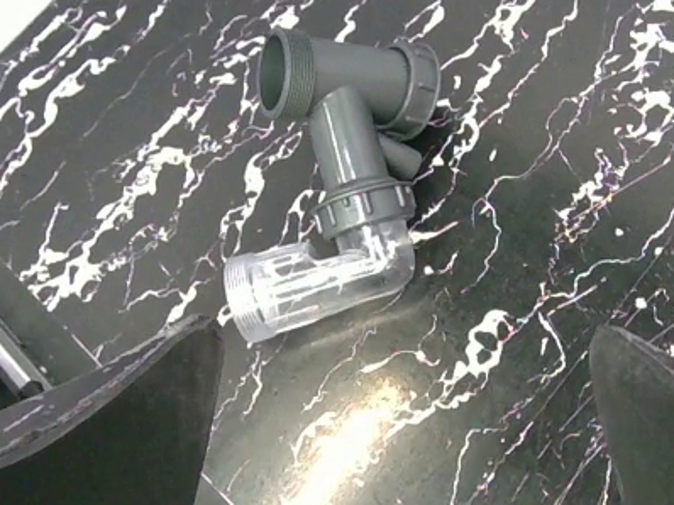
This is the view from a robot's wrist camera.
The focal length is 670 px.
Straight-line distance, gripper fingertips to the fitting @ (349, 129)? 11.2 inches
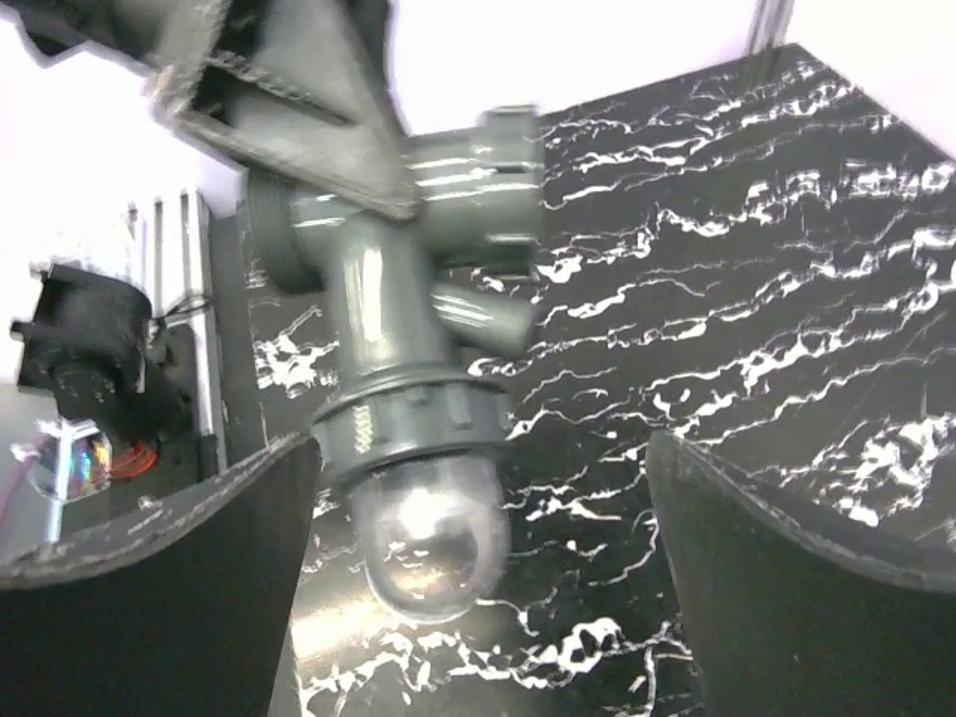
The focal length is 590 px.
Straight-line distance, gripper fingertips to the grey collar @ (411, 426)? 1.2 inches
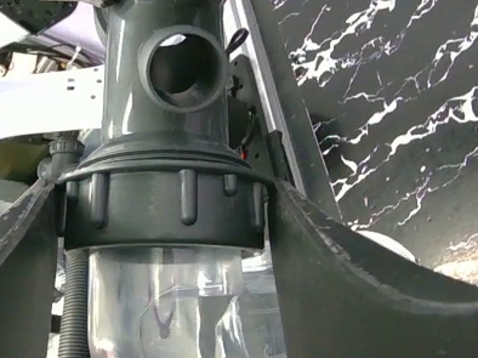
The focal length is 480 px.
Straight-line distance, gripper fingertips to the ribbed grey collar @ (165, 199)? 1.0 inches
